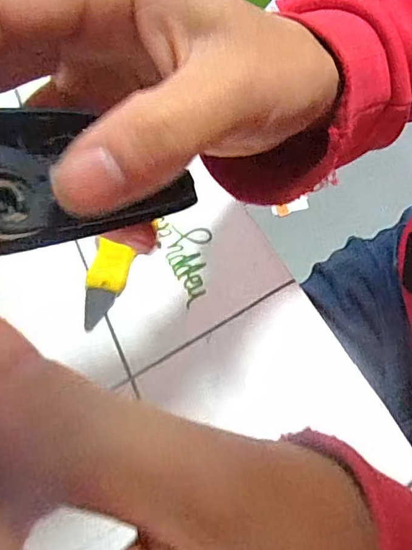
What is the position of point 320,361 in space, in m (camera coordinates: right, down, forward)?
(0.065, 0.045, 0.279)

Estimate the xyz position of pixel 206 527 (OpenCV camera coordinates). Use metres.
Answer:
(0.001, 0.034, 0.078)

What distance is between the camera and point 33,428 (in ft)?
0.284

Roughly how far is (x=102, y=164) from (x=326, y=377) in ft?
0.686

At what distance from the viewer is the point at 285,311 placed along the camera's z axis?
290 mm

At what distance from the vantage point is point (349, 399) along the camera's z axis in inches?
10.53

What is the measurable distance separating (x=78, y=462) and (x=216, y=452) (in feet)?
0.070

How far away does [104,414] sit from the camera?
91mm

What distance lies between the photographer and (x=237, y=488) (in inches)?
3.23

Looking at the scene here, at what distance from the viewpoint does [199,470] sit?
3.31 inches

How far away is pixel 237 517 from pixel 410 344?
0.339m

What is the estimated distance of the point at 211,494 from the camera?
0.081 meters

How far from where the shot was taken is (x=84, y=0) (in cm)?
11.1

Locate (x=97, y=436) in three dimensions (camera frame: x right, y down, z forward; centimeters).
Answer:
(-1.7, 2.4, 8.8)

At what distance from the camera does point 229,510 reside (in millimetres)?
79
